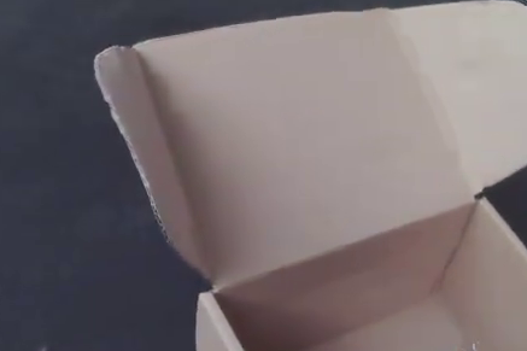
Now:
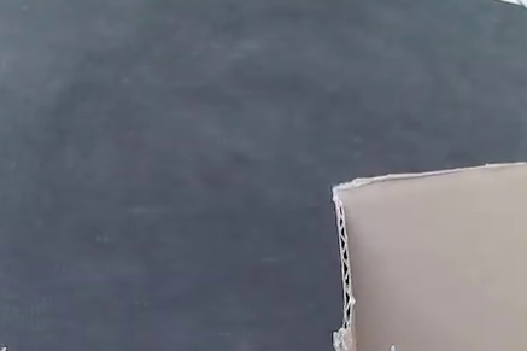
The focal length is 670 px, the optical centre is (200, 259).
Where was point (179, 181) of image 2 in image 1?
[80, 115]
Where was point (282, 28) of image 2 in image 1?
out of view
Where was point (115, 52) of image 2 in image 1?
[19, 34]
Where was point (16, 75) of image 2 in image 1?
out of view
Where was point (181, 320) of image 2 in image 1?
[94, 209]
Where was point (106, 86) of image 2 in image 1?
[17, 61]
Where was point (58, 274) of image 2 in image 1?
[1, 199]
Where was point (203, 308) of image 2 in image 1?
[109, 197]
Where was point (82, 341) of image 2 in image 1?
[25, 239]
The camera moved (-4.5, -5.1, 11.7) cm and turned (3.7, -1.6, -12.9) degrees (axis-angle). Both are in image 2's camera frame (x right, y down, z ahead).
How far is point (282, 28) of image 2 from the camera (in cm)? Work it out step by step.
Match in image 1: out of view, so can't triangulate
Estimated depth ≈ 59.7 cm
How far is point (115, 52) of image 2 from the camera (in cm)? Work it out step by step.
Match in image 1: (19, 34)
Lens distortion: too large to triangulate
Estimated depth ≈ 51.7 cm
